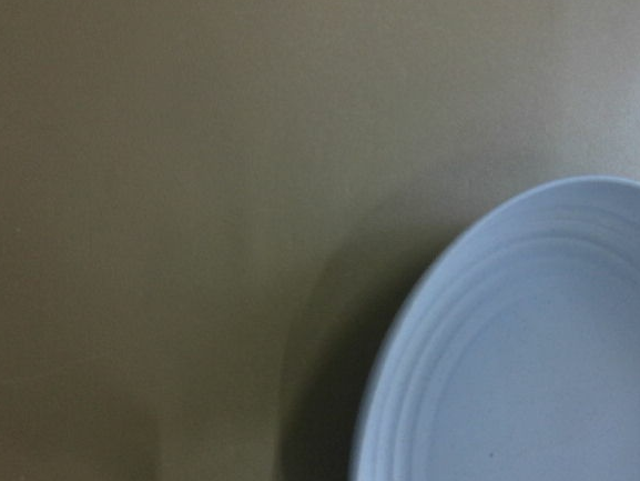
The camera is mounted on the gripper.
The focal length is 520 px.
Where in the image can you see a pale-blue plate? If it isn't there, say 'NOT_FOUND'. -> <546, 374>
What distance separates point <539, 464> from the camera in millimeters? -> About 209 millimeters
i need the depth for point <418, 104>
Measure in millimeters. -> About 205 millimeters
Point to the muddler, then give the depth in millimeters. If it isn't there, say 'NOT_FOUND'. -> NOT_FOUND
